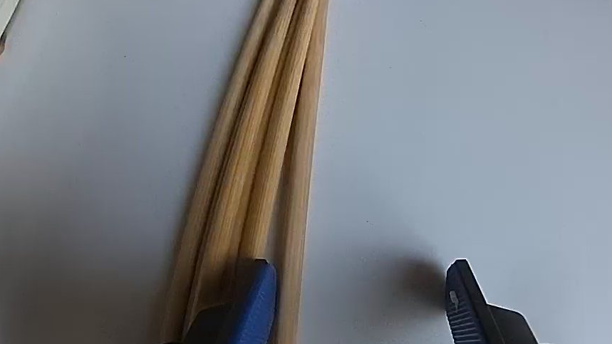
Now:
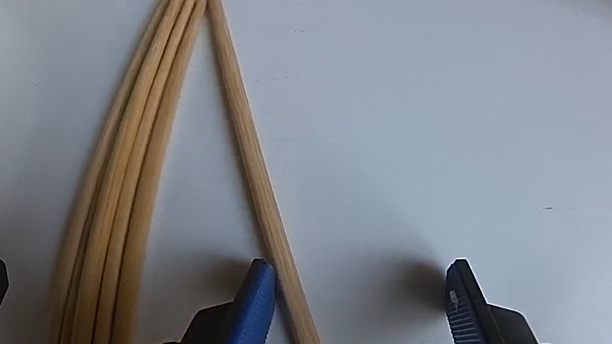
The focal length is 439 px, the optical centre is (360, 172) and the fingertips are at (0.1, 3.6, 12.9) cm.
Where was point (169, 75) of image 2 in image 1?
[257, 59]
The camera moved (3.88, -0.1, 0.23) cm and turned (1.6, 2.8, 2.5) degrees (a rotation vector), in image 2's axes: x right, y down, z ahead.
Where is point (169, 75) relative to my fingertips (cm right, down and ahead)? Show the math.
In image 1: (257, 59)
Lens distortion: too large to triangulate
Depth ≈ 15.6 cm
Right of the camera ≈ -7.4 cm
Down from the camera ≈ -3.8 cm
Offset = (right, down, depth) − fingertips = (-7.4, -3.8, 15.6) − (0.1, 3.6, 12.9) = (-7.5, -7.4, 2.7) cm
Would closing now pinch that exact spot? no
